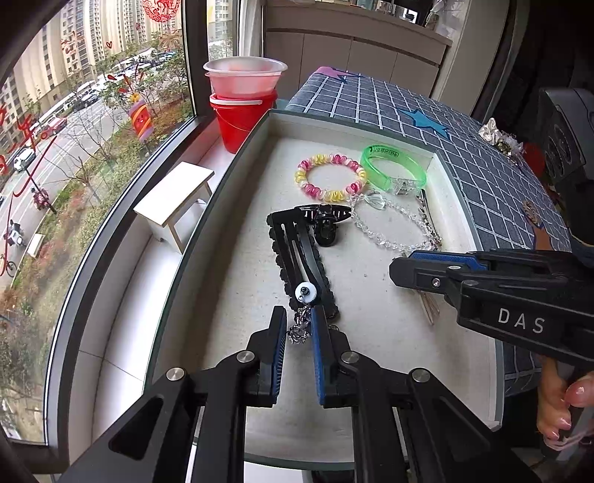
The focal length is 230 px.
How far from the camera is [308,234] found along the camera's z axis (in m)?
0.157

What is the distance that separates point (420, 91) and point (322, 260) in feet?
5.171

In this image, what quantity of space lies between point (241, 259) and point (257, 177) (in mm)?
85

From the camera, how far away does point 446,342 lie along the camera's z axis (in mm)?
132

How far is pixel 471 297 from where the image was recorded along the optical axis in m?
0.064

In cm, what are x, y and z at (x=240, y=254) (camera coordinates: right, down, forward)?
(-4.1, 0.0, 15.5)

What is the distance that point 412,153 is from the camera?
23.0 cm

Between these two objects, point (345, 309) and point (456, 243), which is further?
point (456, 243)

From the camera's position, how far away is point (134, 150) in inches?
25.41

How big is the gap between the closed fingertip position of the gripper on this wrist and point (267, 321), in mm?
20

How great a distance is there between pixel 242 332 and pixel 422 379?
0.100 meters

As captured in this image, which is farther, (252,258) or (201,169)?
(201,169)

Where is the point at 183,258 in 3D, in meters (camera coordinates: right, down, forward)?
(-0.064, 0.002, 0.114)

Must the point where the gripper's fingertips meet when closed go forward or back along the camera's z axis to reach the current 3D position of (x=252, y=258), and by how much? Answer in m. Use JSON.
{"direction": "forward", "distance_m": 0.024}

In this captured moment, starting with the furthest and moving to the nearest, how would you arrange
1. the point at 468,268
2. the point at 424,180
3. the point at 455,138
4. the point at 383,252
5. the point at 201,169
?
the point at 201,169, the point at 455,138, the point at 424,180, the point at 383,252, the point at 468,268

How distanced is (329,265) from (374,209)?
0.238 ft

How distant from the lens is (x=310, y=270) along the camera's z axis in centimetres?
14.4

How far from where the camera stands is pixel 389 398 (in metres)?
0.061

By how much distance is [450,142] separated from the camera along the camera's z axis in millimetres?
322

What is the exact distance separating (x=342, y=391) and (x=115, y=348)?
2.776ft

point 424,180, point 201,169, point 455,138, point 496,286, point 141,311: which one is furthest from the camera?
point 201,169

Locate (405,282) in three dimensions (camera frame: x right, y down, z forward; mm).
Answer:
(66, 18, 132)

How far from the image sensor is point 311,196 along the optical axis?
0.189m

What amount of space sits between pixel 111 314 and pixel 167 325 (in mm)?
786

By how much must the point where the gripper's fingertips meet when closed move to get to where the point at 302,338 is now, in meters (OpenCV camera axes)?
(0.002, 0.013, -0.006)

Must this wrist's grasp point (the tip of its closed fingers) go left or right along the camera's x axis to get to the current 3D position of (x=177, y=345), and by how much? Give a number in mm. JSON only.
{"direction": "left", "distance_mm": 66}

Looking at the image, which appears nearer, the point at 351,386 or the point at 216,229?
the point at 351,386
